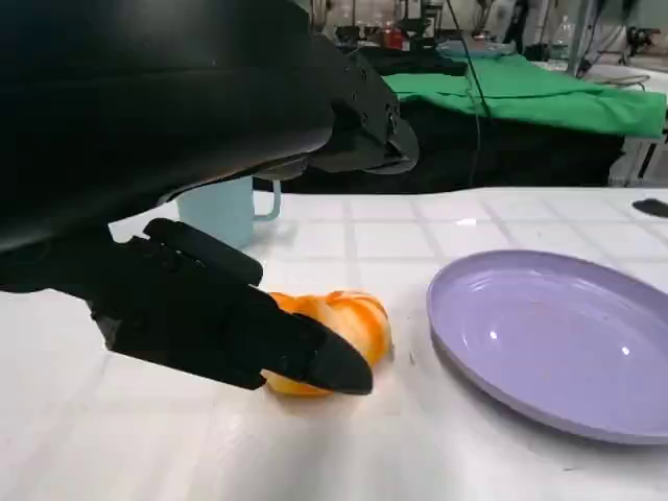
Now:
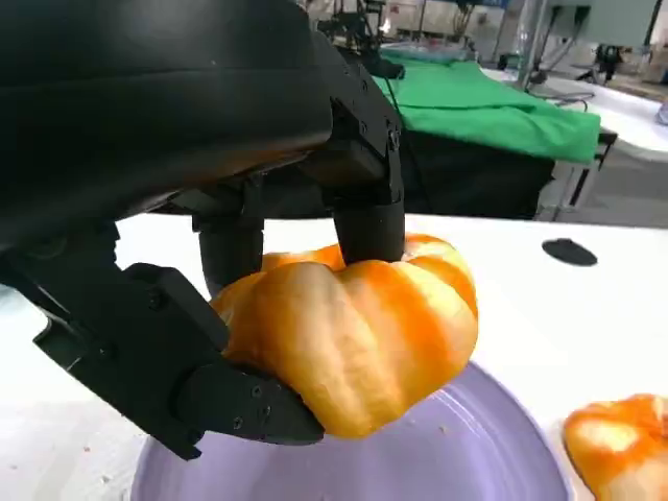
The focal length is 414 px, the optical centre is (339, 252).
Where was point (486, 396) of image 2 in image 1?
[640, 294]
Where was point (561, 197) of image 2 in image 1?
[629, 170]
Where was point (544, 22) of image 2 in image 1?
[591, 13]
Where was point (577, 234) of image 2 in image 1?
[661, 195]
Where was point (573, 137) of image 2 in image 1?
[642, 115]
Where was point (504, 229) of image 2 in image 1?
[596, 194]
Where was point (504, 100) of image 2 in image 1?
[573, 87]
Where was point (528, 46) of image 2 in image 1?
[577, 37]
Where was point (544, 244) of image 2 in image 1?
[634, 204]
